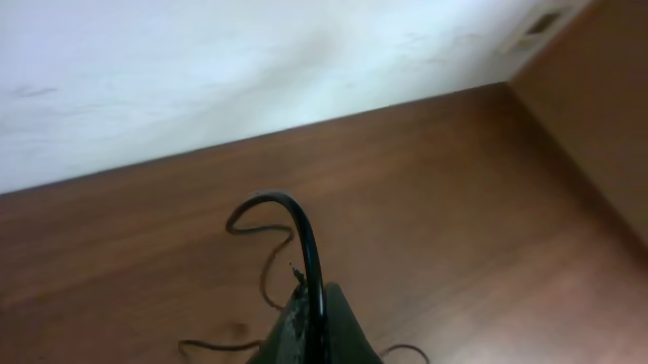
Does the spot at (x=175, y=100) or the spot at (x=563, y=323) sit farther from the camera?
The spot at (x=563, y=323).

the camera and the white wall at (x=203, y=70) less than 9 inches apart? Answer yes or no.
No.

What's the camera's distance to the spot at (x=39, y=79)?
13.0 inches.

